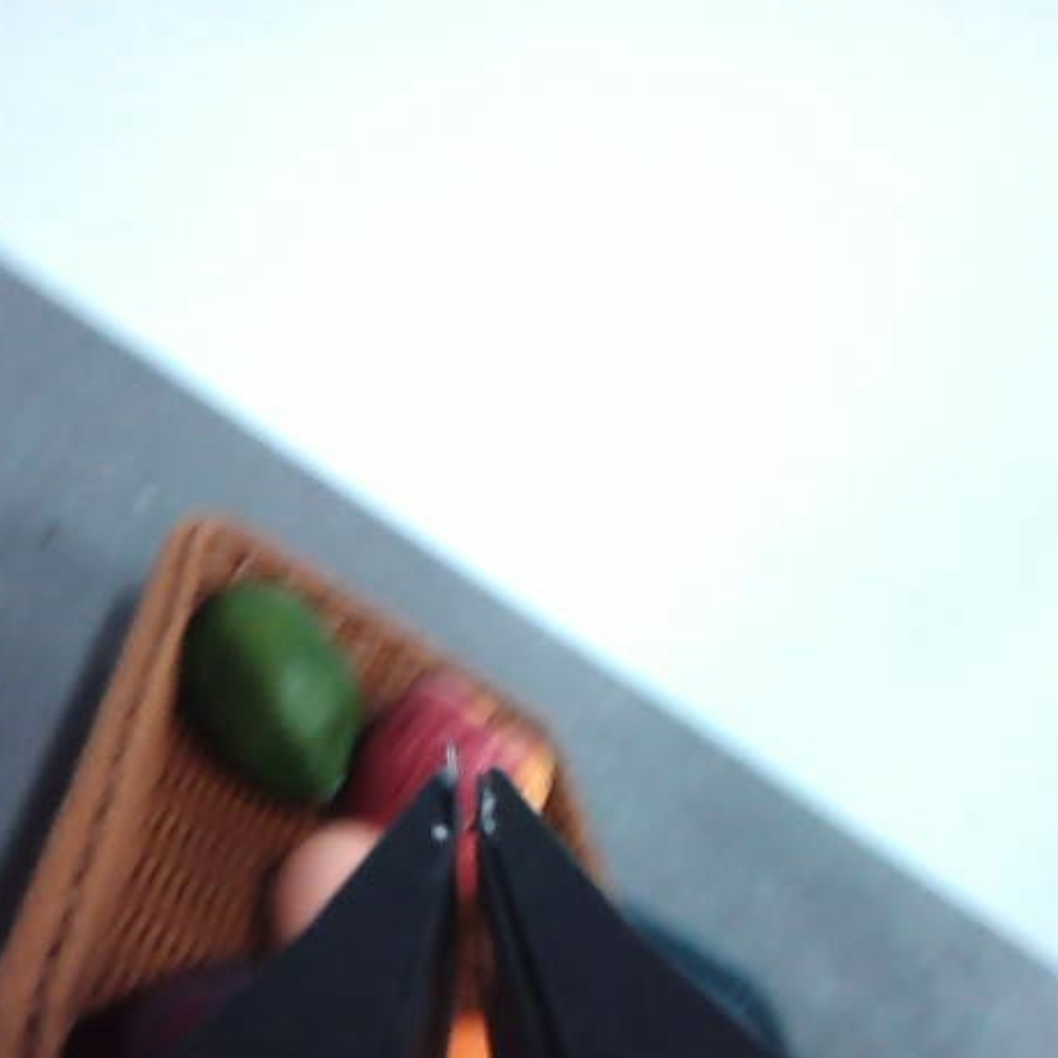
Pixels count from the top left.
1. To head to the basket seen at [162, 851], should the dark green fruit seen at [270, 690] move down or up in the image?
down
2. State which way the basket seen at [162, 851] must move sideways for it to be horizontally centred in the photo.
right
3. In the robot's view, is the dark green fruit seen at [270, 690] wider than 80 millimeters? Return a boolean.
false
